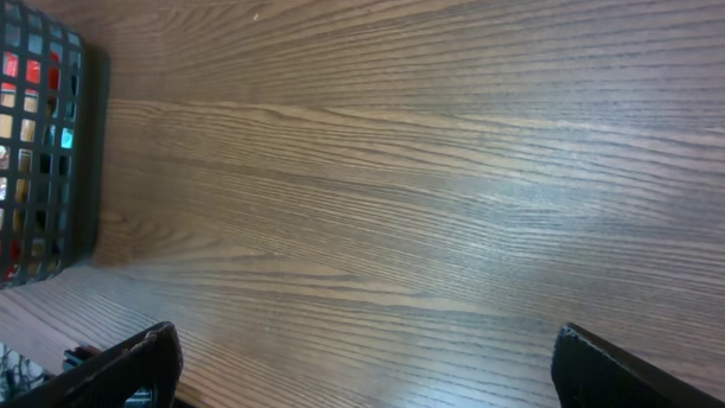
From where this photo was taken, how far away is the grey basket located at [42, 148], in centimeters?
49.0cm
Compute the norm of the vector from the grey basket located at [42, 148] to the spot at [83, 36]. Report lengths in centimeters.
22.4cm
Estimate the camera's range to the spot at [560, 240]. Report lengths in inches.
12.0in
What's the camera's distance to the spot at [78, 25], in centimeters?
60.9cm
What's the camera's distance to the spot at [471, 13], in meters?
0.345m
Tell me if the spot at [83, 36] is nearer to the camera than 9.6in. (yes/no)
No
